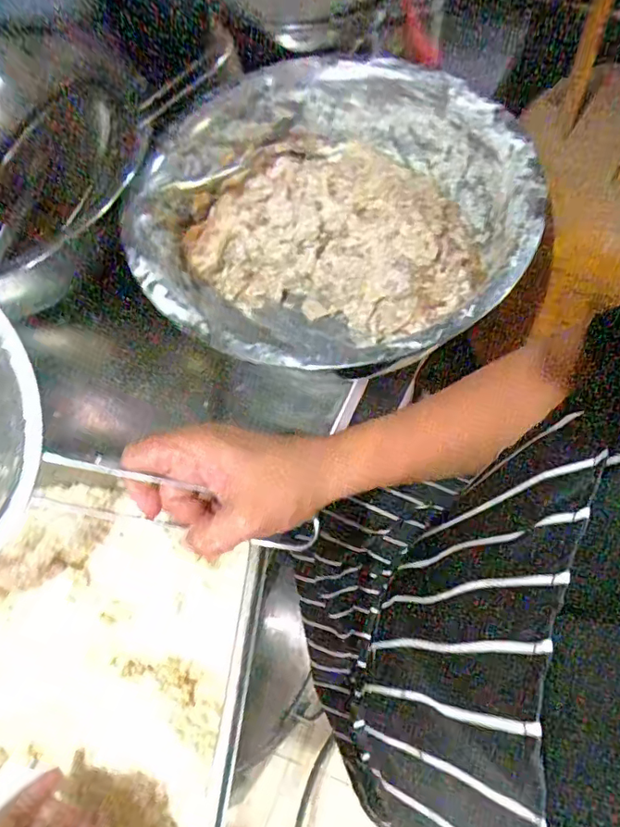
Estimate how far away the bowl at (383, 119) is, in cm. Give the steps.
Opposite edges: (119, 222), (547, 220)
Actual size ≈ 40.7 cm
Size in pixels = √((547 − 119)² + (222 − 220)²) = 428 px
Focal length ≈ 540 px
Distance = focal length × actual size / size in pixels = 540 × 40.7 / 428 = 51.4 cm
